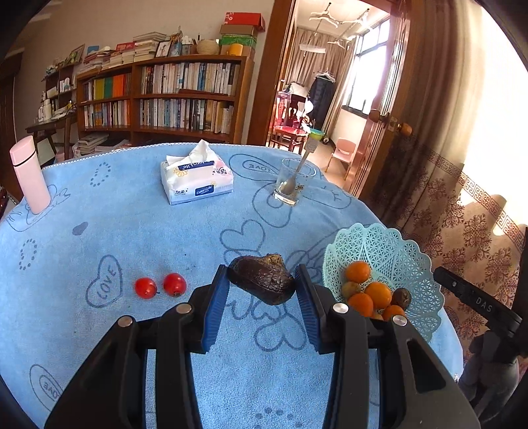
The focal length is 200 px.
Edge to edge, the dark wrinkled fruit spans 34 millimetres.
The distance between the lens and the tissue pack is 336 millimetres.
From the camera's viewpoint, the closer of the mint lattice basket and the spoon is the mint lattice basket.
